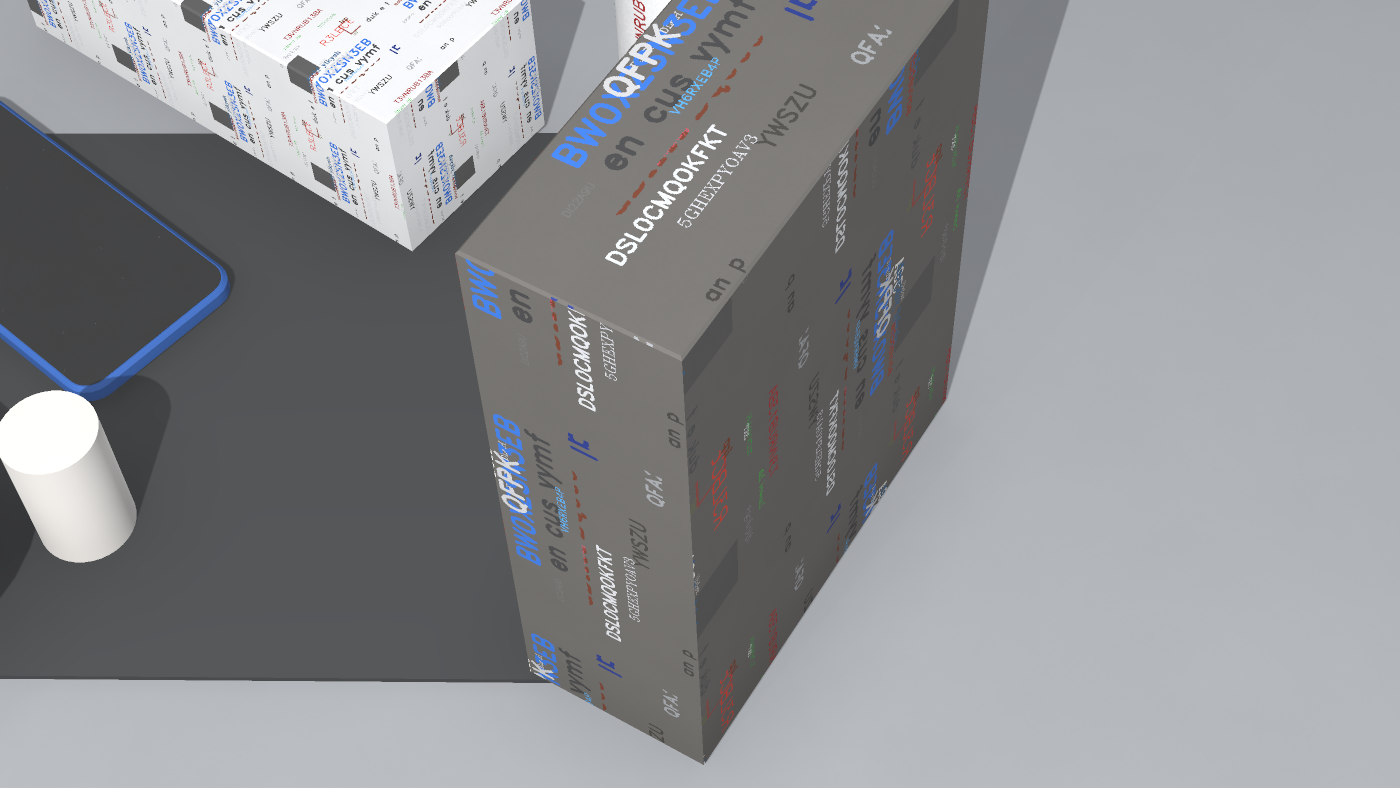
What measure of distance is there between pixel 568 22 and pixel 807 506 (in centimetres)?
29.4

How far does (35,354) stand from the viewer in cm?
78.8

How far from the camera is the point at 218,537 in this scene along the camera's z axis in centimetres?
75.1

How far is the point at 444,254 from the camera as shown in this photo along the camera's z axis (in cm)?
82.0

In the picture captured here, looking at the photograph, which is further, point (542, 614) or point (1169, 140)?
point (1169, 140)

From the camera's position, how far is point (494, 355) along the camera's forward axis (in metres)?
0.573

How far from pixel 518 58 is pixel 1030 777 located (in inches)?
12.51

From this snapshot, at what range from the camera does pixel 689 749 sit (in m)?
0.693

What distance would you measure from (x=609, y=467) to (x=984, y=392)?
232 millimetres

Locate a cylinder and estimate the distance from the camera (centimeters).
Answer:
(67, 476), 70.8 centimeters

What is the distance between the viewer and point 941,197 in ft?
2.171

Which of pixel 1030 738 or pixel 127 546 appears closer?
pixel 1030 738

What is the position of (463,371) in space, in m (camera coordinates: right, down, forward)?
(-0.083, -0.008, 0.788)

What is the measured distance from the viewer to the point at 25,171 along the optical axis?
83.8cm

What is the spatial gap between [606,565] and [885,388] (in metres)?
0.119

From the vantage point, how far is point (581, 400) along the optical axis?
0.566 meters

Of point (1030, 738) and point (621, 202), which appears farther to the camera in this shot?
point (1030, 738)

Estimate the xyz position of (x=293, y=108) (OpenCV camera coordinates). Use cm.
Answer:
(-14.5, -10.2, 80.0)
